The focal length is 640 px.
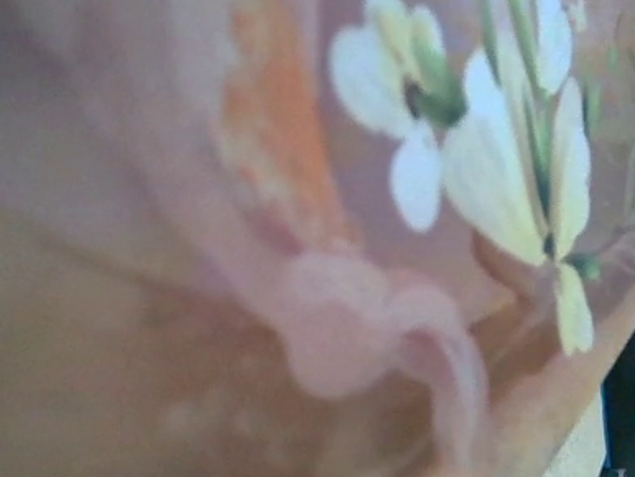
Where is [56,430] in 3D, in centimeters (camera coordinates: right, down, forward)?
(-1.4, 1.1, 3.5)

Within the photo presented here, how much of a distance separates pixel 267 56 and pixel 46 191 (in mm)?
17

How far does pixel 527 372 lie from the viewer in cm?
6.7

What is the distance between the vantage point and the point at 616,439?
23.63 inches

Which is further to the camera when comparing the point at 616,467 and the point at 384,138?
the point at 616,467

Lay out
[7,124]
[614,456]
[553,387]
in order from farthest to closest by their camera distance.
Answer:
1. [614,456]
2. [553,387]
3. [7,124]

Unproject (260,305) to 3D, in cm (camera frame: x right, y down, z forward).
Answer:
(-0.4, 0.4, 4.3)

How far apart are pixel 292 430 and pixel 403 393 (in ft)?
0.038

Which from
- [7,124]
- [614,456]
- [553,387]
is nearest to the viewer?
[7,124]

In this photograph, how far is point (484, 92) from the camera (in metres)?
0.060

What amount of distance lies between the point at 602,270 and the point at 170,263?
6.2cm

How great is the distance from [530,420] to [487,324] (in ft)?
0.045

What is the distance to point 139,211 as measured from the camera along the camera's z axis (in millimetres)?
37

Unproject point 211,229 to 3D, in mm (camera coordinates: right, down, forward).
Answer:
(-7, -1, 40)

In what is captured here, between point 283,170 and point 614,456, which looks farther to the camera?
point 614,456

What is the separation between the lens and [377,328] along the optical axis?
0.167ft

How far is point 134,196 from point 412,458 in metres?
0.033

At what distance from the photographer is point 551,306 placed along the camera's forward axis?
7.1 centimetres

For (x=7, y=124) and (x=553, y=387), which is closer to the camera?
(x=7, y=124)

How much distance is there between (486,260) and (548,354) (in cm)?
1.7

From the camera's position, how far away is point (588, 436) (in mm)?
489

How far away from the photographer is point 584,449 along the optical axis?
1.579 ft

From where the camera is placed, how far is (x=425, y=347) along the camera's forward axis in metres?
0.055
